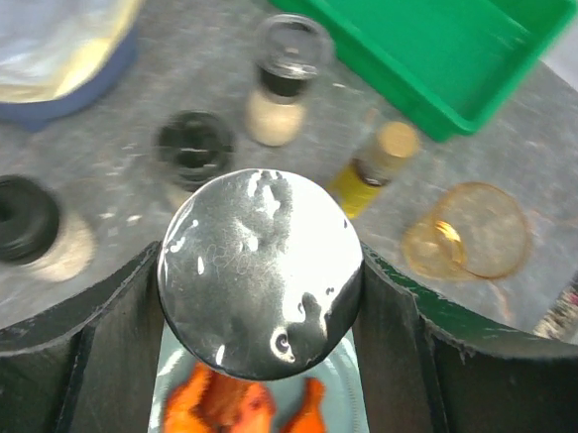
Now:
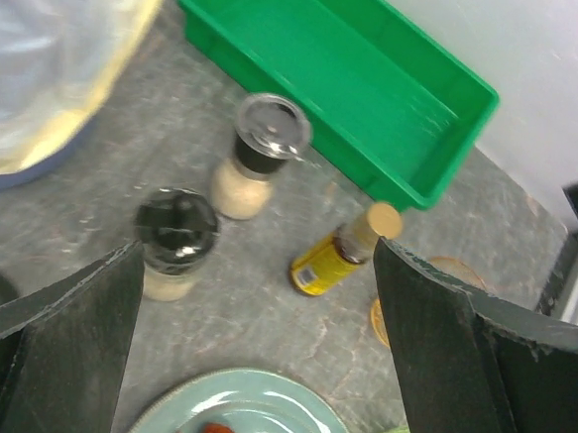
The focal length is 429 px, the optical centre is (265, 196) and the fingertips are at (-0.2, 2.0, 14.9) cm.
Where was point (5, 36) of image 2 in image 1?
out of view
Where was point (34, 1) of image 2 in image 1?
out of view
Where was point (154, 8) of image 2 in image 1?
out of view
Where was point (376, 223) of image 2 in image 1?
[389, 143]
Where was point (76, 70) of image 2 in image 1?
out of view
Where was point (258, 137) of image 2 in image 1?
[276, 58]
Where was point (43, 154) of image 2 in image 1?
[78, 80]
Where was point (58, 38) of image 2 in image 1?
out of view
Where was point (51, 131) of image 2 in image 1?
[81, 59]
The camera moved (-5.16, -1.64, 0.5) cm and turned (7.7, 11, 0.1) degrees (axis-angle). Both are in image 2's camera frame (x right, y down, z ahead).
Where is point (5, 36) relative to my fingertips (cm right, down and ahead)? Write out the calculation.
Same point in image 1: out of view, so can't triangulate
Estimated depth ≈ 21.0 cm
Right of the camera ≈ -12.9 cm
Down from the camera ≈ -8.0 cm
Offset = (right, down, depth) − fingertips = (-12.9, -8.0, 21.0) − (-0.2, 2.0, 14.9) = (-12.7, -10.0, 6.1) cm
Would closing now pinch that exact spot? no
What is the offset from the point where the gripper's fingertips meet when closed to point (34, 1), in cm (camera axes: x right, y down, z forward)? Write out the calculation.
Same point in image 1: out of view, so can't triangulate
Estimated depth ≈ 20.5 cm
Right of the camera ≈ -11.2 cm
Down from the camera ≈ -9.5 cm
Offset = (right, down, depth) − fingertips = (-11.2, -9.5, 20.5) − (-0.2, 2.0, 14.9) = (-11.0, -11.5, 5.6) cm
Would closing now pinch that exact spot? no
